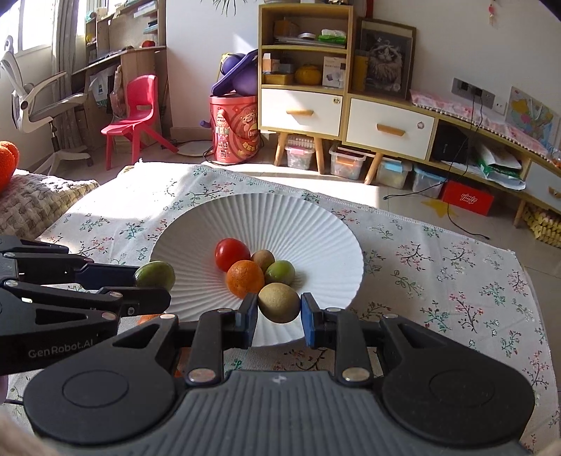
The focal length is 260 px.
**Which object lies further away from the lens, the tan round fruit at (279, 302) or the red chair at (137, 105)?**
It's the red chair.

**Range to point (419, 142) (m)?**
The camera is 0.919 metres from point (419, 142).

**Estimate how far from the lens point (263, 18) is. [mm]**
820 millimetres or so.

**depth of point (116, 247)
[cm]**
Somewhere near 30.1 centimetres.

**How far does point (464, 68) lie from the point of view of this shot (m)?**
It's 0.816 metres away.

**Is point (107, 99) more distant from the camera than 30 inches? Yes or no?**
Yes

